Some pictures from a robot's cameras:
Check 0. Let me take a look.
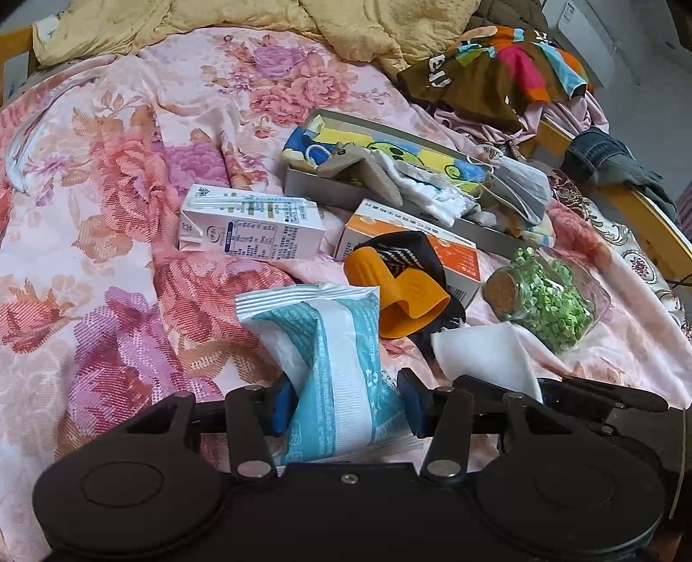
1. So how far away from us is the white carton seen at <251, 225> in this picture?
Around 0.229 m.
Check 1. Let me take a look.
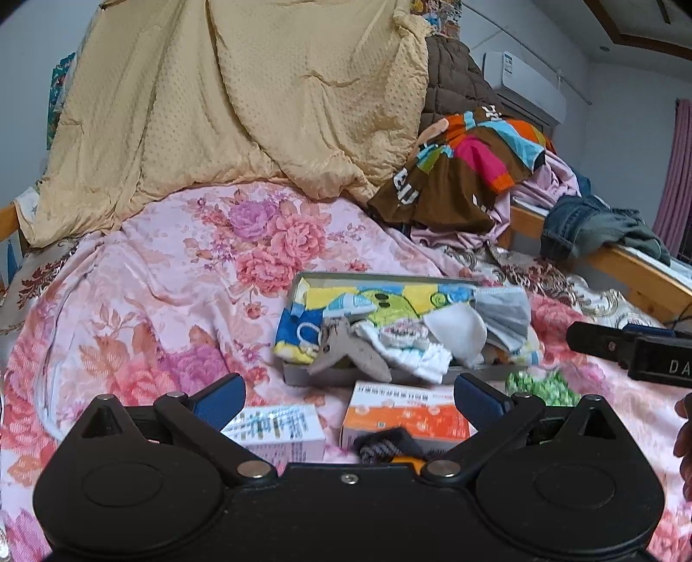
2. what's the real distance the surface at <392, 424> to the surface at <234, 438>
Around 0.149 m.
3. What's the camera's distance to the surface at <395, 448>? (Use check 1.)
Around 0.256 m.
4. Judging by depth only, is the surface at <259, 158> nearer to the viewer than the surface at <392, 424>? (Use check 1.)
No.
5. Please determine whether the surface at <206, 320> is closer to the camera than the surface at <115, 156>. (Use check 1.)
Yes.
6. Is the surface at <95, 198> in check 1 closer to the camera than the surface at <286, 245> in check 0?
No.
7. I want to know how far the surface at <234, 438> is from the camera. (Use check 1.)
Around 0.255 m.
